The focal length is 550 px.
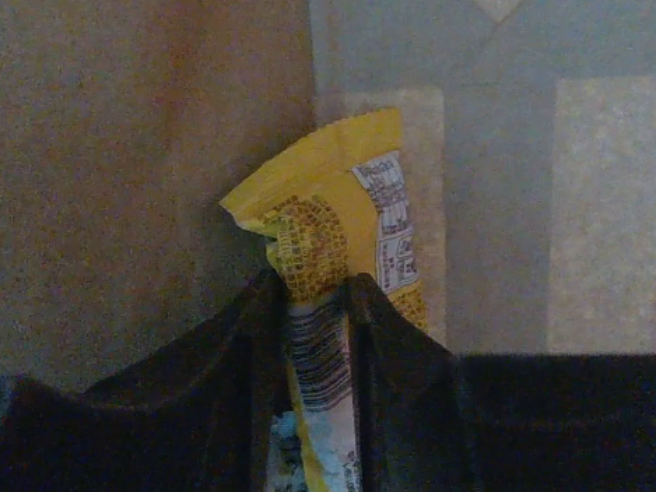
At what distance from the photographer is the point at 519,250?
0.16m

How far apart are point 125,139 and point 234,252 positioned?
0.04 m

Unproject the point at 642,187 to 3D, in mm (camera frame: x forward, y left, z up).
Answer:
(147, -86, 16)

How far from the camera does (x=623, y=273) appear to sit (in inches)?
6.10

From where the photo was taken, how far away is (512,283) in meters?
0.16

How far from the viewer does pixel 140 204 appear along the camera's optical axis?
0.405 feet

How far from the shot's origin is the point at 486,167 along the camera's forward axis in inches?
6.21

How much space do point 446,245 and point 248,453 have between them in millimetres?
89

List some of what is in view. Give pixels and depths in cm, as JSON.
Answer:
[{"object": "yellow packet", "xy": [343, 200], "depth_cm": 14.2}]

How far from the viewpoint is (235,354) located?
0.09 metres

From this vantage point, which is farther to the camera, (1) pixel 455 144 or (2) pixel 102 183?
(1) pixel 455 144

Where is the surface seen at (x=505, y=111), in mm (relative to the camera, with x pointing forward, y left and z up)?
(152, -50, 38)

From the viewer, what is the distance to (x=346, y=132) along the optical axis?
140 mm

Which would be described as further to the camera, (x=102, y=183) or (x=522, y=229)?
(x=522, y=229)

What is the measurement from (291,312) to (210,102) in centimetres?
5.6

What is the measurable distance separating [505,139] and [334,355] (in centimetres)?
7.7

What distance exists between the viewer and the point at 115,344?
0.12 meters
